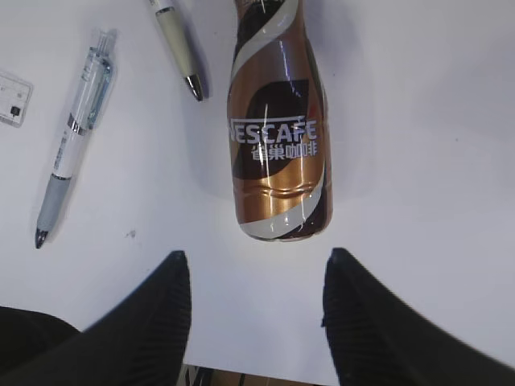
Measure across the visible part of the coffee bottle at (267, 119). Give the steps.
Physical size: about 5.3 cm
Edge pixels: (228, 123), (326, 115)
Size in the image = sqrt((326 - 228)^2 + (123 - 115)^2) = 98 px
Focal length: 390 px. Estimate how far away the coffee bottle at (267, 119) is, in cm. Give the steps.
Distance from the camera = focal length * physical size / size in the image = 390 * 5.3 / 98 = 21.1 cm
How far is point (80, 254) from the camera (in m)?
0.279
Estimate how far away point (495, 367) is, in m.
0.063
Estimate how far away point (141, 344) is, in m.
0.074
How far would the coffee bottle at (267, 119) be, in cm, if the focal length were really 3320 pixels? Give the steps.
Distance from the camera = focal length * physical size / size in the image = 3320 * 5.3 / 98 = 179.6 cm
